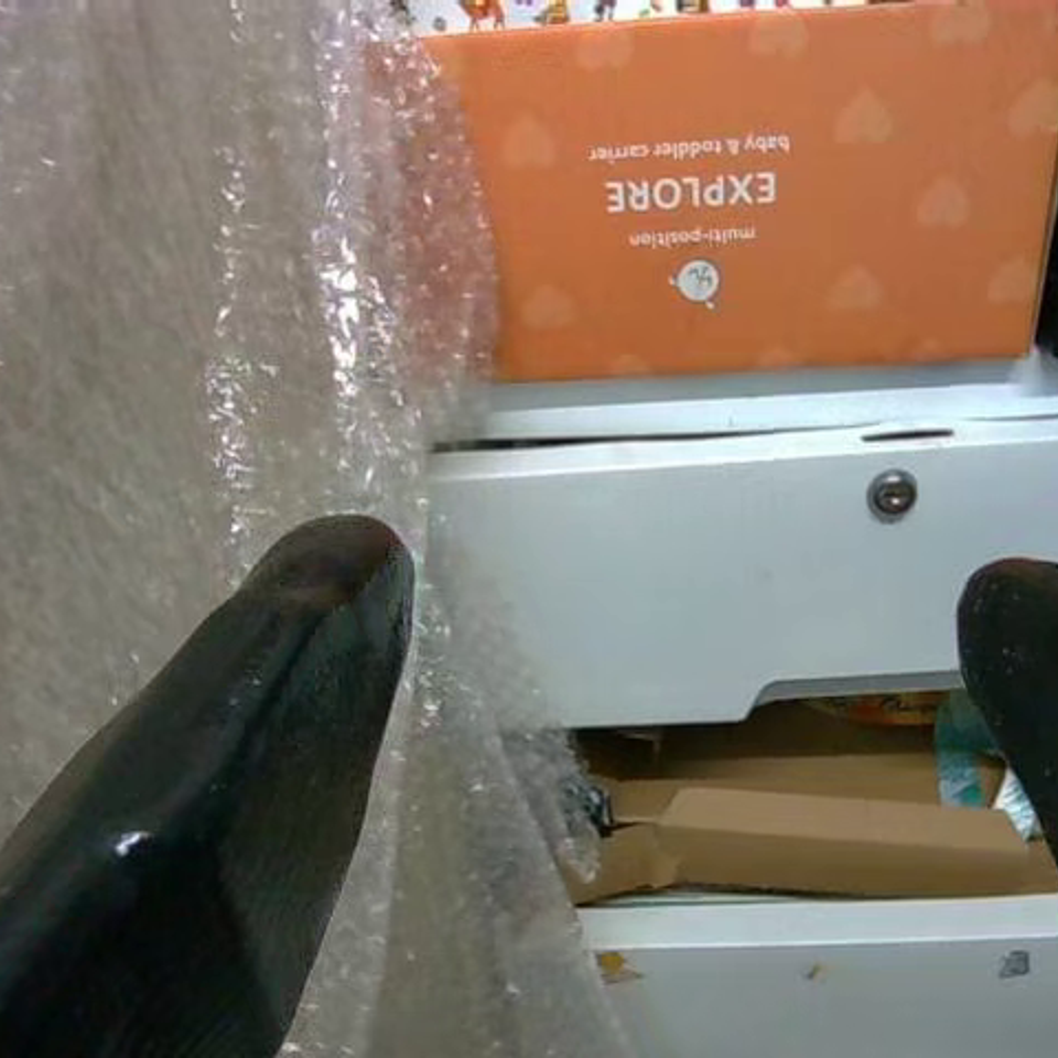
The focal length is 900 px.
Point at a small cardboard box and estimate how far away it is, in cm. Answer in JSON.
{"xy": [757, 188], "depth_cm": 34.9}
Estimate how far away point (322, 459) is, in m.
0.25
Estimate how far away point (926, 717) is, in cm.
59.0
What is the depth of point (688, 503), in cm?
39.9
